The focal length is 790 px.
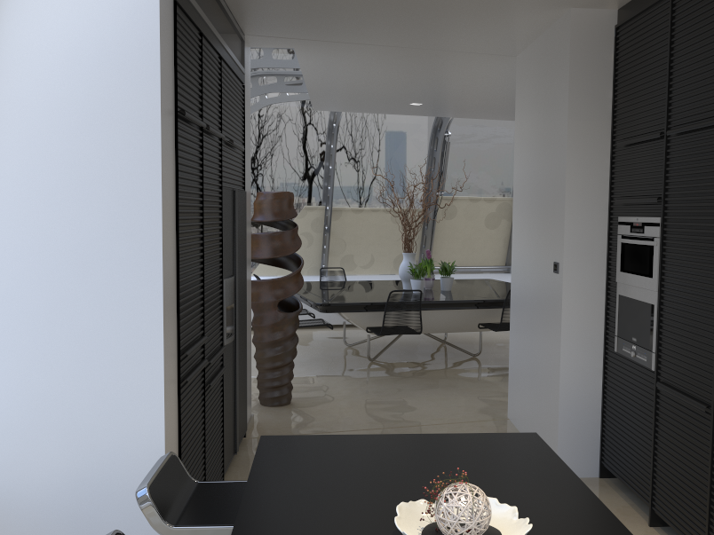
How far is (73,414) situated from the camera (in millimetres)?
3272

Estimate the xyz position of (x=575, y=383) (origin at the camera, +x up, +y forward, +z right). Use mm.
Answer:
(-728, 4863, 1371)

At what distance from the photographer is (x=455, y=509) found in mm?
2081

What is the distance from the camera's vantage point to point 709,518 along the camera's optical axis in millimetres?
3479

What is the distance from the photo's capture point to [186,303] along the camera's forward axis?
367 centimetres

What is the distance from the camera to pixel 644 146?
14.1 ft

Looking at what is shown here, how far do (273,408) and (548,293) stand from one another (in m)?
2.69

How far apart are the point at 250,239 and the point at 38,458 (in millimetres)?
3063

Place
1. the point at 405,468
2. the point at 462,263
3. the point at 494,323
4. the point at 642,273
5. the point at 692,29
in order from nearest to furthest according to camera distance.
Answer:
the point at 405,468 < the point at 692,29 < the point at 642,273 < the point at 494,323 < the point at 462,263

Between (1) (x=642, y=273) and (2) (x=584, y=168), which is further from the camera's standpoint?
(2) (x=584, y=168)

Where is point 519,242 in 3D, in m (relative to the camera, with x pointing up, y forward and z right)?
(0.19, 6.01, 1.25)

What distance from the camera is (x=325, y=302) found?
7.84 m

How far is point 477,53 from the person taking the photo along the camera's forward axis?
6.11 m

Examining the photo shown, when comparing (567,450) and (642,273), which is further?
(567,450)

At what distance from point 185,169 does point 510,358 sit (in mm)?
3570

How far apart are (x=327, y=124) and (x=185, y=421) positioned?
7774 millimetres

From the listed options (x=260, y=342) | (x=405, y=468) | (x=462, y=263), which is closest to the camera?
(x=405, y=468)

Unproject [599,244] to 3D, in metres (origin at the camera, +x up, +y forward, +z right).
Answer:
(0.14, 4.81, 1.50)

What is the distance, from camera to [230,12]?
4913 millimetres

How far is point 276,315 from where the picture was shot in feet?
21.6

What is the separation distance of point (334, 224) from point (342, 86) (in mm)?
3842

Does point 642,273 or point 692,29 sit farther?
point 642,273

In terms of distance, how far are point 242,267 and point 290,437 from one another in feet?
9.38
